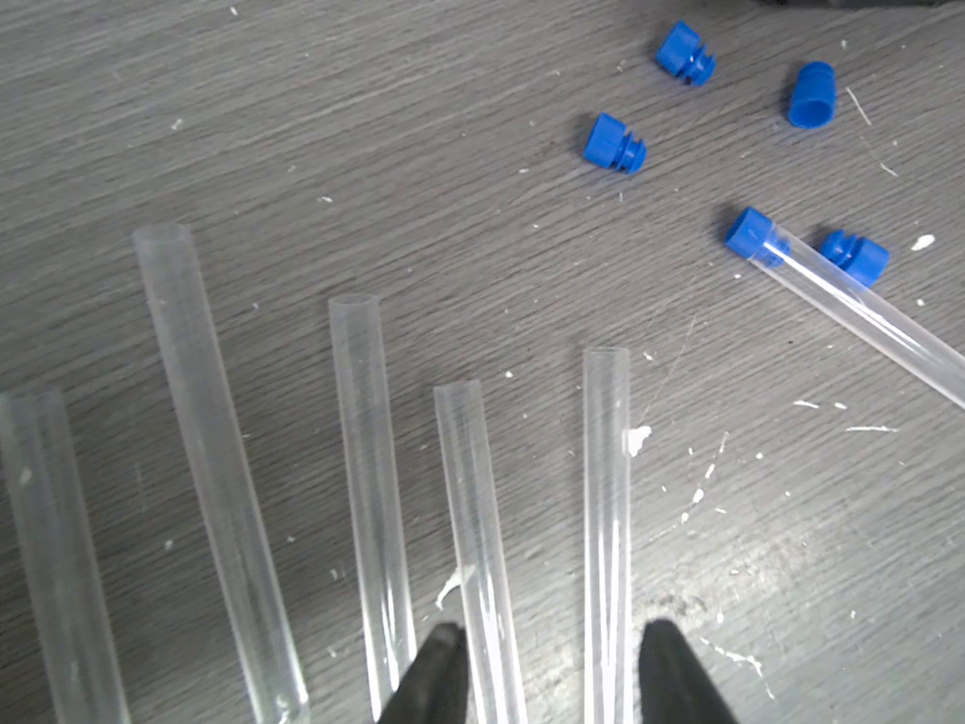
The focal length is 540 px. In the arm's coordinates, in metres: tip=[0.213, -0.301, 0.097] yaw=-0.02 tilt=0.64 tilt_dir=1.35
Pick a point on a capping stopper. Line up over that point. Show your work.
Capping stopper: pixel (749, 231)
Where the gripper would land: (500, 559)
Offset right in the picture ≈ 0.085 m
Offset up in the picture ≈ 0.104 m
Picture right, in the arm's axes = (cos(yaw), sin(yaw)) = (cos(-0.02), sin(-0.02)) = (1.000, -0.020)
Picture up, in the arm's axes = (-sin(yaw), cos(yaw)) = (0.020, 1.000)
Move = offset right · picture right + offset up · picture up = 0.085 · (1.000, -0.020) + 0.104 · (0.020, 1.000) = (0.087, 0.102) m
Goal = tip + move = (0.213, -0.301) + (0.087, 0.102) = (0.300, -0.199) m
Distance to move = √(0.087² + 0.102²) = 0.134 m
Lined up already (within 0.02 m)? 0.134 ≥ 0.02, so no
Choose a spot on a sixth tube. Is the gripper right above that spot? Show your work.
Sixth tube: pixel (919, 352)
Where the gripper would land: (500, 559)
Offset right in the picture ≈ 0.158 m
Offset up in the picture ≈ 0.067 m
Picture right, in the arm's axes = (cos(yaw), sin(yaw)) = (cos(-0.02), sin(-0.02)) = (1.000, -0.020)
Picture up, in the arm's axes = (-sin(yaw), cos(yaw)) = (0.020, 1.000)
Move = offset right · picture right + offset up · picture up = 0.158 · (1.000, -0.020) + 0.067 · (0.020, 1.000) = (0.159, 0.064) m
Goal = tip + move = (0.213, -0.301) + (0.159, 0.064) = (0.372, -0.237) m
Distance to move = √(0.159² + 0.064²) = 0.171 m
Lined up (within 0.02 m)? 0.171 ≥ 0.02, so no
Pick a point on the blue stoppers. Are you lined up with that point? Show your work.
Blue stoppers: pixel (612, 142)
Where the gripper would land: (500, 559)
Offset right in the picture ≈ 0.036 m
Offset up in the picture ≈ 0.132 m
Picture right, in the arm's axes = (cos(yaw), sin(yaw)) = (cos(-0.02), sin(-0.02)) = (1.000, -0.020)
Picture up, in the arm's axes = (-sin(yaw), cos(yaw)) = (0.020, 1.000)
Move = offset right · picture right + offset up · picture up = 0.036 · (1.000, -0.020) + 0.132 · (0.020, 1.000) = (0.039, 0.131) m
Goal = tip + move = (0.213, -0.301) + (0.039, 0.131) = (0.252, -0.170) m
Distance to move = √(0.039² + 0.131²) = 0.137 m
Lined up (within 0.02 m)? 0.137 ≥ 0.02, so no
